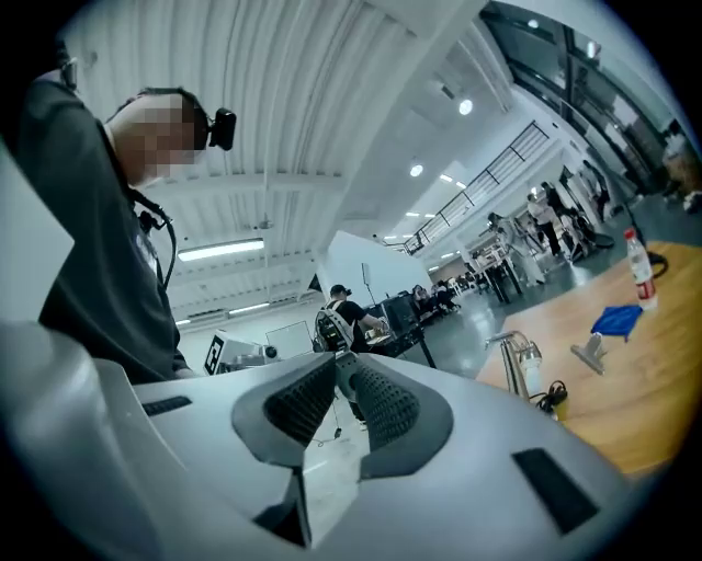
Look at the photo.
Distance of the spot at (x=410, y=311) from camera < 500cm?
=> Yes.
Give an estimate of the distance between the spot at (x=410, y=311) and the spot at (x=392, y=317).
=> 57.7cm.
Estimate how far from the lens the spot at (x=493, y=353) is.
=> 55.1cm.
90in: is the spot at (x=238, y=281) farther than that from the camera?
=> Yes.
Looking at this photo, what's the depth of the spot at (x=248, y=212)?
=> 191.2cm.
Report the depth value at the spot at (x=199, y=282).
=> 253.5cm.
